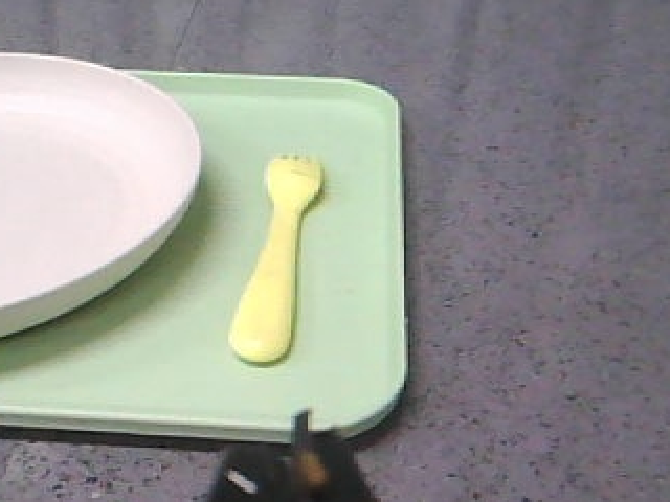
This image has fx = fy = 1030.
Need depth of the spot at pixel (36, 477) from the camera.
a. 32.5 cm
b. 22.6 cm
a. 32.5 cm
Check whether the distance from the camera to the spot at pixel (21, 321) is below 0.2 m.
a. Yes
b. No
b. No
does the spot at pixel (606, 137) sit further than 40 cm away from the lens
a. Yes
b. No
a. Yes
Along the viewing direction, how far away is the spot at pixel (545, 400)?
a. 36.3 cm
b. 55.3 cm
a. 36.3 cm
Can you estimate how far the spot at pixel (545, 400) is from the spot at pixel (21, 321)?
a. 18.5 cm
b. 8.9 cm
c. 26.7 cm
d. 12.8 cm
a. 18.5 cm
